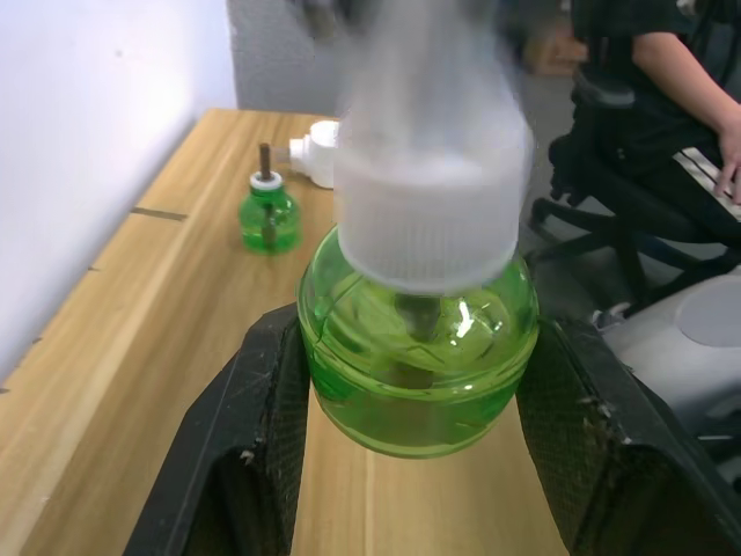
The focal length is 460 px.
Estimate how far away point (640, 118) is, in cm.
91.4
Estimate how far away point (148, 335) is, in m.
0.275
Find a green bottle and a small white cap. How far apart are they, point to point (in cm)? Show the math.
Green bottle: at (269, 211), depth ~ 30.5 cm
Small white cap: at (273, 184), depth ~ 30.1 cm
Gap across the image ~ 1.7 cm
Depth gap = 30.5 - 30.1 = 0.4 cm
Distance = sqrt(gap across the image**2 + depth gap**2) = sqrt(1.7**2 + 0.4**2) = 1.7 cm
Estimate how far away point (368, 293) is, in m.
0.069
